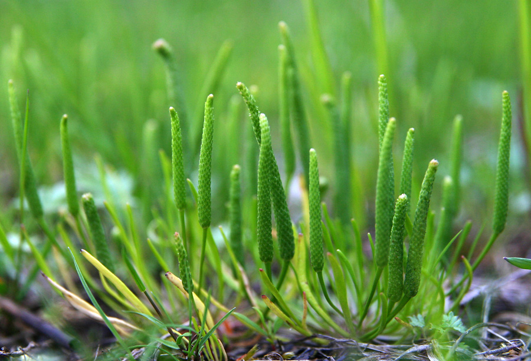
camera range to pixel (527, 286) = 169 millimetres.
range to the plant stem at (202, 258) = 128 millimetres.
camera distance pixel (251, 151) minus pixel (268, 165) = 50 millimetres.
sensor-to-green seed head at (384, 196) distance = 113 millimetres.
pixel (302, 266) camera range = 132 millimetres.
